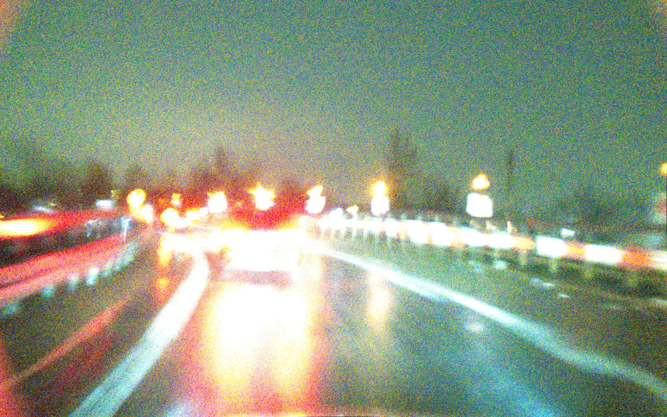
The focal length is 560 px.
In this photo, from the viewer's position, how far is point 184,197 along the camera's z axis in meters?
51.9

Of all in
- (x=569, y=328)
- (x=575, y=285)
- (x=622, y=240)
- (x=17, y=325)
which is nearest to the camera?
(x=17, y=325)

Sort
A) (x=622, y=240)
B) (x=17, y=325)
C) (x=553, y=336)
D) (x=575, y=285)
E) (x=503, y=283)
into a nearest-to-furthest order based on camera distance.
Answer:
(x=17, y=325) → (x=553, y=336) → (x=622, y=240) → (x=575, y=285) → (x=503, y=283)

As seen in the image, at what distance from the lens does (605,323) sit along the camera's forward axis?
28.1 feet

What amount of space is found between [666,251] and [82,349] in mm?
9058

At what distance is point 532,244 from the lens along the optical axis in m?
13.6

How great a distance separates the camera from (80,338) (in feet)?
21.9

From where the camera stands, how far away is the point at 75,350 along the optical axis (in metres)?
6.20

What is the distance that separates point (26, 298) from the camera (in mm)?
5877

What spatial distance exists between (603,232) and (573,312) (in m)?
2.93

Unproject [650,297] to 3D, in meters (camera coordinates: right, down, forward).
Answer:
(5.40, 1.53, 9.71)

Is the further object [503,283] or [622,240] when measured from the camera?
[503,283]

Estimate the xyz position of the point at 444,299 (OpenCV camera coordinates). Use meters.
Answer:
(1.96, 1.67, 10.44)

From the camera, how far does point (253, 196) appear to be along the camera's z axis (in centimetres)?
3894

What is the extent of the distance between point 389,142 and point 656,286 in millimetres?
15616

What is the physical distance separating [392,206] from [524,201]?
8601mm

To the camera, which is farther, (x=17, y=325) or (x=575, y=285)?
(x=575, y=285)

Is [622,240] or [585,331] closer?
[585,331]

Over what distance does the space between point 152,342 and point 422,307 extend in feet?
14.9

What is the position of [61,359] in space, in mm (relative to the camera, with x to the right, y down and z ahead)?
(-2906, 1536, 5873)

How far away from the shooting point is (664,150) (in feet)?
30.5

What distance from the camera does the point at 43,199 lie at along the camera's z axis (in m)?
69.4

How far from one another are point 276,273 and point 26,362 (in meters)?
5.60
